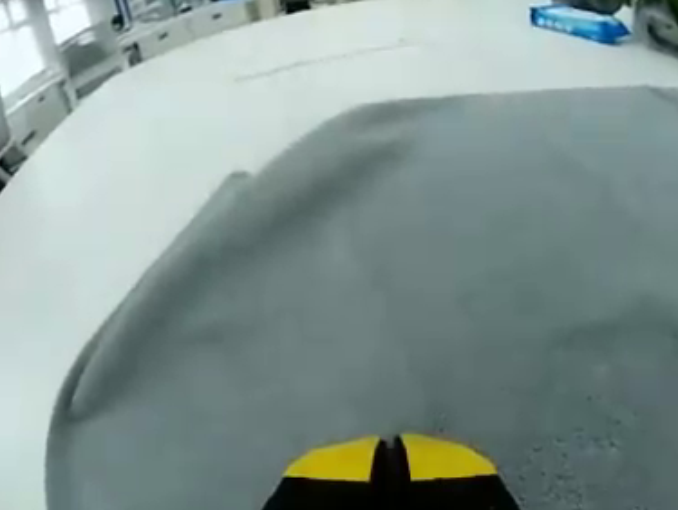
the spot at pixel (659, 46) distance from lens: 433 mm
the spot at pixel (248, 373) distance from lens: 149 mm
the spot at pixel (340, 71) distance from lens: 403 mm
